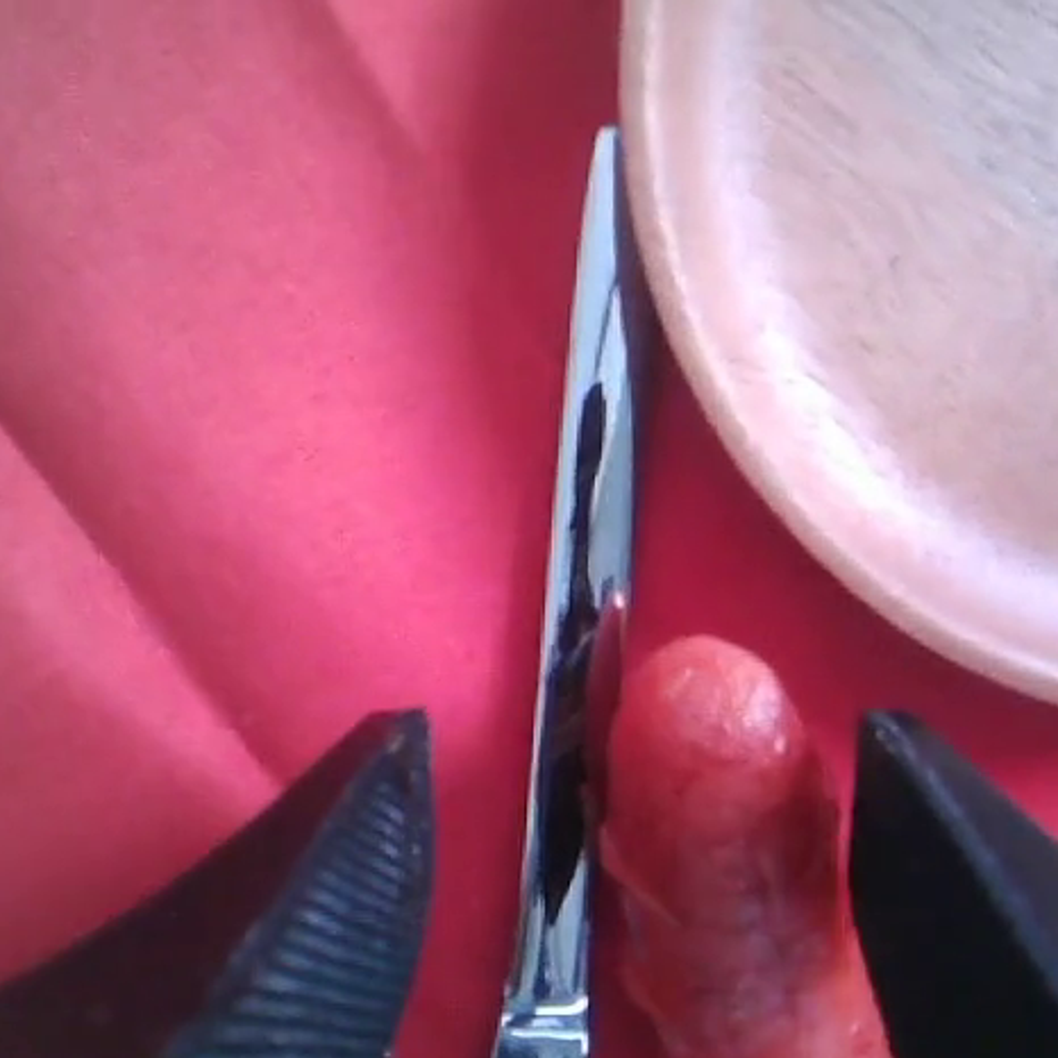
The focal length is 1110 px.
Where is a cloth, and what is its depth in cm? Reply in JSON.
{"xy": [248, 244], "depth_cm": 13.0}
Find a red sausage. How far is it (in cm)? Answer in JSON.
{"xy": [718, 838], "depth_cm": 11.6}
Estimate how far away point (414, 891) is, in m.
0.110
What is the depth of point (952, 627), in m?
0.133
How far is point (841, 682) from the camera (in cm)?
14.6
